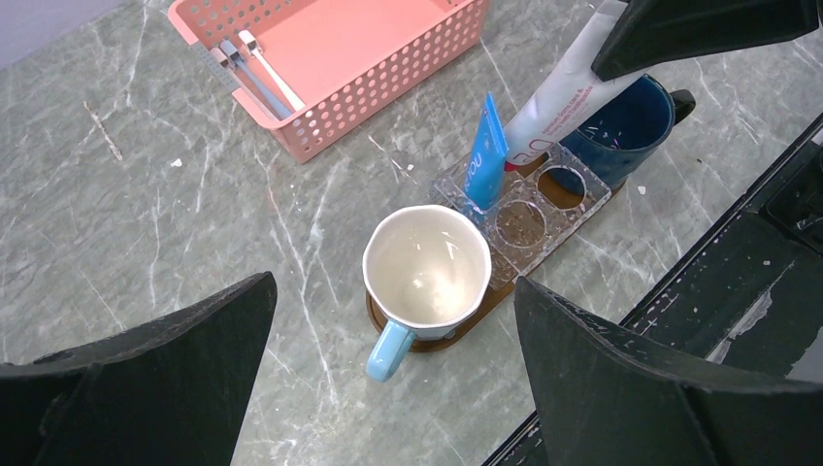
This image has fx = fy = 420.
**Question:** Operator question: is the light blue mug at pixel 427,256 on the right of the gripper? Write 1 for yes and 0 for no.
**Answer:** 1

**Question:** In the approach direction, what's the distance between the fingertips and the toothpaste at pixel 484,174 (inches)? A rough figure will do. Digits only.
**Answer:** 5

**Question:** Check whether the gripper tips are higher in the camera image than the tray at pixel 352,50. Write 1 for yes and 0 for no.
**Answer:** 0

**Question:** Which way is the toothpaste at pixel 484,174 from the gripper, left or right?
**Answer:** right

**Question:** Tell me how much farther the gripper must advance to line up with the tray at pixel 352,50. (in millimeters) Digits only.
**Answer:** 417

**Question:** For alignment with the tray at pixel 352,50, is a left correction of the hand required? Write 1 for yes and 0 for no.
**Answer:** 1

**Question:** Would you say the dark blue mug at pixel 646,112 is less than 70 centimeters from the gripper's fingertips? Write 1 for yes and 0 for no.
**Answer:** 1

